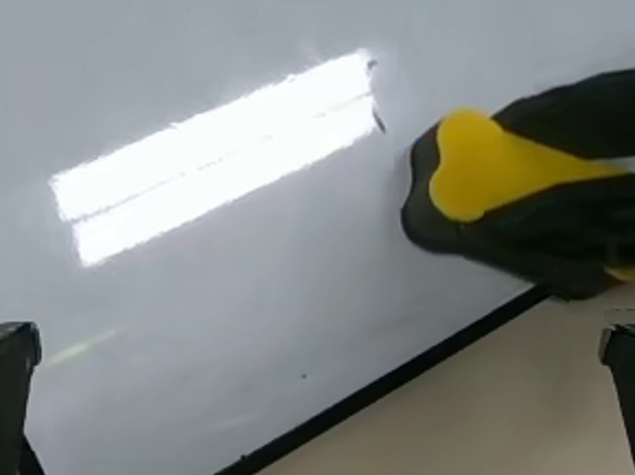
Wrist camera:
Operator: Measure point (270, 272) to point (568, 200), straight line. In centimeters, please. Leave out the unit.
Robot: 7.7
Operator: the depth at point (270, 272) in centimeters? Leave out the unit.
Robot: 21.9
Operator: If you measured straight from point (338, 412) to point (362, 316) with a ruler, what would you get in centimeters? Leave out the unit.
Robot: 2.6
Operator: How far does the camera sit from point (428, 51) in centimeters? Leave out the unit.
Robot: 25.2
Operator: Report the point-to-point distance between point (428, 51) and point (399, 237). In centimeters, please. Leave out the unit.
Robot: 5.6
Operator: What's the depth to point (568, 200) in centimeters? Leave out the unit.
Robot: 22.3
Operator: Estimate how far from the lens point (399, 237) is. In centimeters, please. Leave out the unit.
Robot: 23.6
